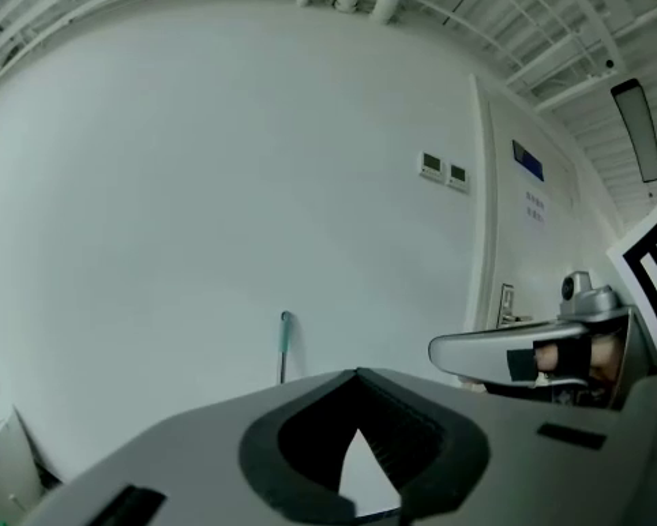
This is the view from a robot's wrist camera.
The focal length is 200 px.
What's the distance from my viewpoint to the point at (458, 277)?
roughly 0.666 m
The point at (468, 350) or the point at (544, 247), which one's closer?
the point at (468, 350)
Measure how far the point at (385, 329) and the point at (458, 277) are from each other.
roughly 0.348 m
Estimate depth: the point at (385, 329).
roughly 0.603 m
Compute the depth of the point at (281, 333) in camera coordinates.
roughly 0.546 m
